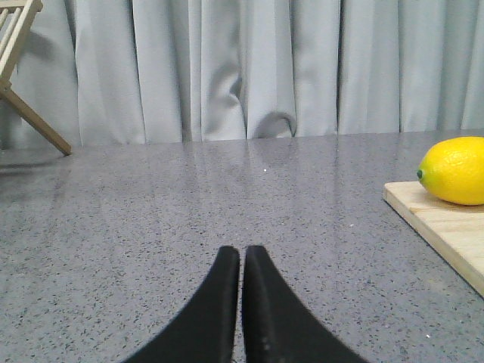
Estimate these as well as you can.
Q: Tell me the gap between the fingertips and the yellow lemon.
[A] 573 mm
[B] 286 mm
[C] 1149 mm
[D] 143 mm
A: [B] 286 mm
